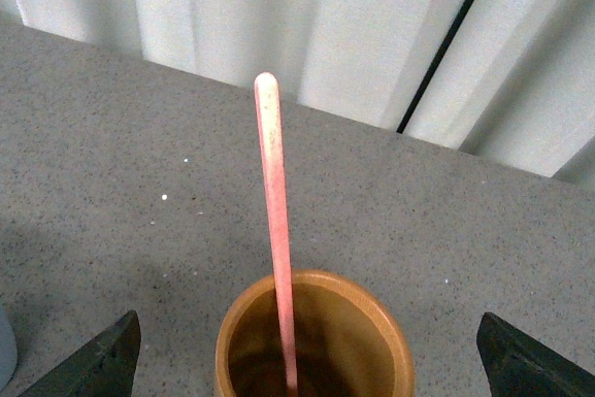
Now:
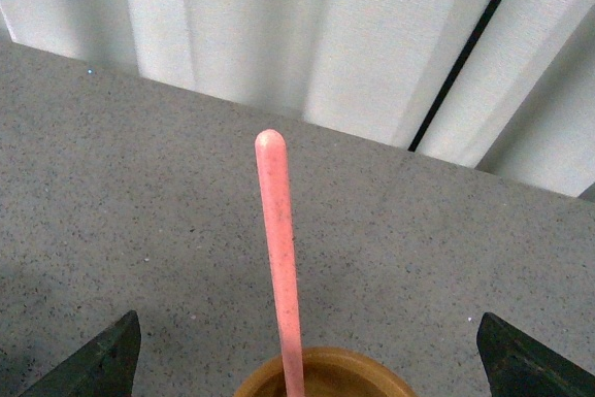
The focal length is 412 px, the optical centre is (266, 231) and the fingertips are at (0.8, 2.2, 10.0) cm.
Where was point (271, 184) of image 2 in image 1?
[266, 116]
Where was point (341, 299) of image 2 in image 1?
[330, 261]
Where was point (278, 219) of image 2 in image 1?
[271, 147]
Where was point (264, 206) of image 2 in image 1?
[260, 137]
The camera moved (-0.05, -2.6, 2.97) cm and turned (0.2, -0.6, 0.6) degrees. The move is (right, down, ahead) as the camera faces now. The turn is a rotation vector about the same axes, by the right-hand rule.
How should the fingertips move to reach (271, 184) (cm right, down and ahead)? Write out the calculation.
Same point in image 1: (266, 116)
Lens distortion: small
With the camera's turn undone = (266, 116) rotated by (-0.2, 0.6, -0.6) degrees = (269, 118)
Parallax in y = 118 - 184 = -66 px
Pixels from centre = 118 - 231 = -113 px
Depth = (focal length * move down - pixels from centre * move ahead) / parallax = (412 * (-2.6) - (-113) * 2.97) / (-66) = (-1071.2 - (-335.61)) / (-66) = -735.59 / (-66) = 11.1 cm
Right of the camera = (x - centre x) * depth / focal length = (271 - 266) * 11.1 / 412 = 0.1 cm
Down from the camera = (y - centre y) * depth / focal length = (184 - 231) * 11.1 / 412 = -1.3 cm
From the fingertips = (right, down, depth) - fingertips = (0.1, -1.3, 11.1) - (0.8, 2.2, 10.0) = (-0.7, -3.5, 1.1) cm
Between the fingers? no
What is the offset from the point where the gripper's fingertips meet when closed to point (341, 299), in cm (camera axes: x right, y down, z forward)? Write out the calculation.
Same point in image 1: (330, 261)
Lens distortion: small
With the camera's turn undone = (330, 261) rotated by (-0.2, 0.6, -0.6) degrees = (335, 262)
Parallax in y = 262 - 299 = -37 px
Pixels from centre = 262 - 231 = 31 px
Depth = (focal length * move down - pixels from centre * move ahead) / parallax = (412 * (-2.6) - 31 * 2.97) / (-37) = (-1071.2 - 92.07) / (-37) = -1163.27 / (-37) = 31.4 cm
Right of the camera = (x - centre x) * depth / focal length = (341 - 266) * 31.4 / 412 = 5.7 cm
Down from the camera = (y - centre y) * depth / focal length = (299 - 231) * 31.4 / 412 = 5.2 cm
From the fingertips = (right, down, depth) - fingertips = (5.7, 5.2, 31.4) - (0.8, 2.2, 10.0) = (4.9, 3.0, 21.4) cm
Between the fingers? no
